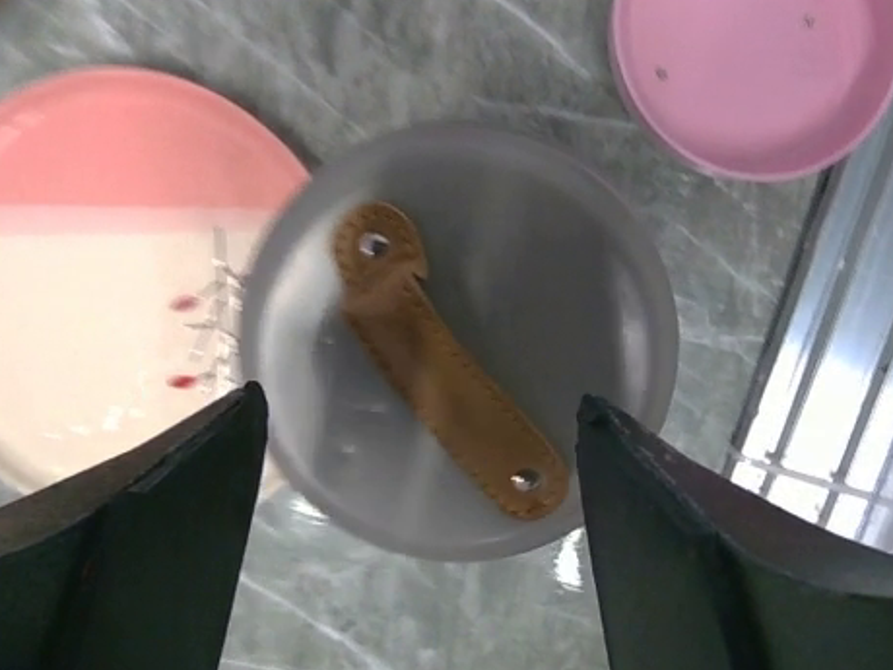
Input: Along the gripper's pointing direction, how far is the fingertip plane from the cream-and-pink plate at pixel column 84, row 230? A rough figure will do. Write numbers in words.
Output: sixteen centimetres
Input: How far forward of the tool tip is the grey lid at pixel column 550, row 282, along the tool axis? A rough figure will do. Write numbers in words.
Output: three centimetres
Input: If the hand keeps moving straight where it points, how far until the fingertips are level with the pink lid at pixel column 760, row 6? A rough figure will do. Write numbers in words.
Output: twenty-one centimetres
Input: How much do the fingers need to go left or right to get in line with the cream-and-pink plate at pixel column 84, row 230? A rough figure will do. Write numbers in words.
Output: left sixteen centimetres
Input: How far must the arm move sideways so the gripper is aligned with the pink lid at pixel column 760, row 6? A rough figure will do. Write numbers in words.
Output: right thirteen centimetres
